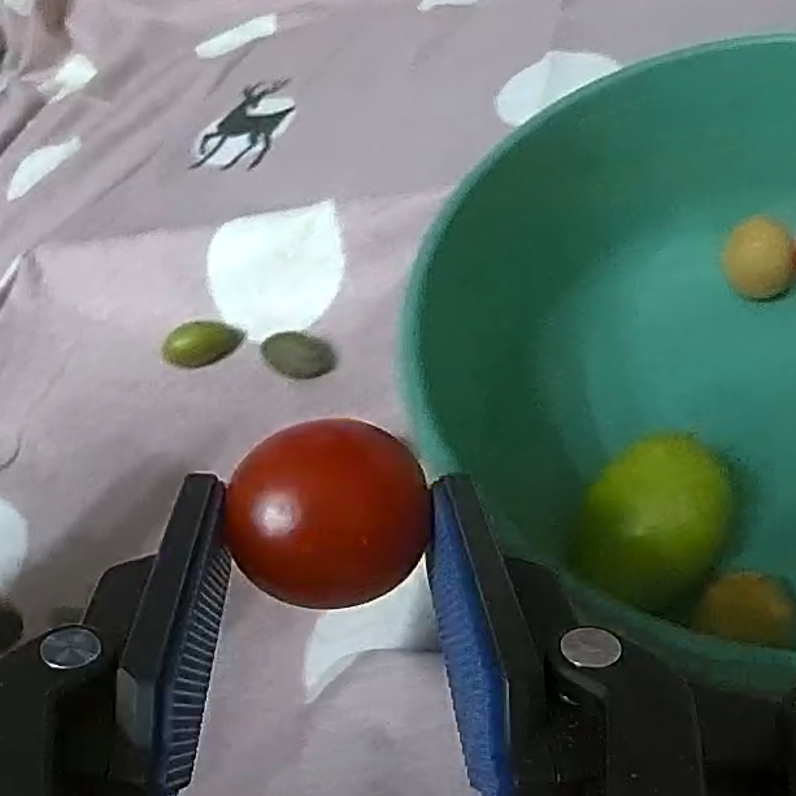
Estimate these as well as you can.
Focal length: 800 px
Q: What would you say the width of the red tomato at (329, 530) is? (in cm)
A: 3.0 centimetres
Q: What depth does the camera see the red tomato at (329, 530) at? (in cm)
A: 10.7 centimetres
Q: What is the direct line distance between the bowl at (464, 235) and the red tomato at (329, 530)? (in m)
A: 0.131 metres
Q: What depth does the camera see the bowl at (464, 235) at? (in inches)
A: 8.8 inches
